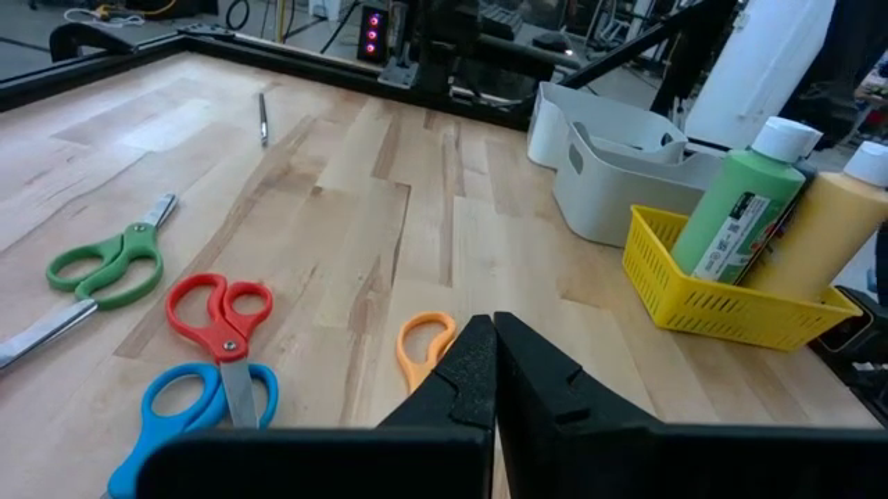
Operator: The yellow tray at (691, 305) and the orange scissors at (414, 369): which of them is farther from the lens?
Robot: the yellow tray
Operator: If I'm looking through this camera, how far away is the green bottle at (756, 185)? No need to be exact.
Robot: 0.29 metres
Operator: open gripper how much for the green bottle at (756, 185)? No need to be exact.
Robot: 0.05 metres
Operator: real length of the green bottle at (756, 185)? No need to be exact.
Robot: 0.12 metres
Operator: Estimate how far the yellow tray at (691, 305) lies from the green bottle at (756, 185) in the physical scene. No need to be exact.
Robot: 0.09 metres
